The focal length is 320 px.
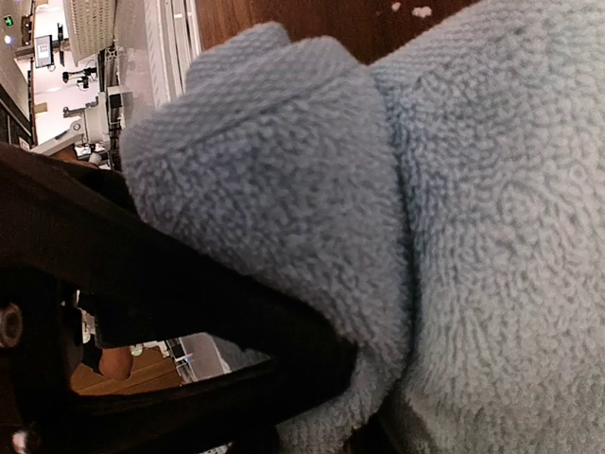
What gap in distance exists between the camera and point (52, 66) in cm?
223.6

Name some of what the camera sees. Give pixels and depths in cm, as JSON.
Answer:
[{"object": "pale blue towel", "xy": [284, 170], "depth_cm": 5.0}]

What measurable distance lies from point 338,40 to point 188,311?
0.233 feet

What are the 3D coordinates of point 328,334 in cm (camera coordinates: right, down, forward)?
(0.4, 1.9, 5.5)

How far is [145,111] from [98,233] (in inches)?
13.32

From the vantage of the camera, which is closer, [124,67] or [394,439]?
[394,439]

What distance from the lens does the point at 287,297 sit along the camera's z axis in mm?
53

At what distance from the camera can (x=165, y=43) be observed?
19.3 centimetres

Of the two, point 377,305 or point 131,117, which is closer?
point 377,305

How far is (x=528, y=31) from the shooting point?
0.036m

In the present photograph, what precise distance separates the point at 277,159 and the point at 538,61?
45 mm

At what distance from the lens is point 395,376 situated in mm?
59

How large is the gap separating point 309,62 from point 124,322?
0.335 feet

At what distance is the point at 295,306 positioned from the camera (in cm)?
5.2

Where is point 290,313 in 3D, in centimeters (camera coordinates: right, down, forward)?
(-0.3, 1.4, 5.1)

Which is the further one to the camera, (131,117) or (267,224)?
(131,117)

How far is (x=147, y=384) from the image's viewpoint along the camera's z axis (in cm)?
215.3

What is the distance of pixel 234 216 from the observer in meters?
0.051
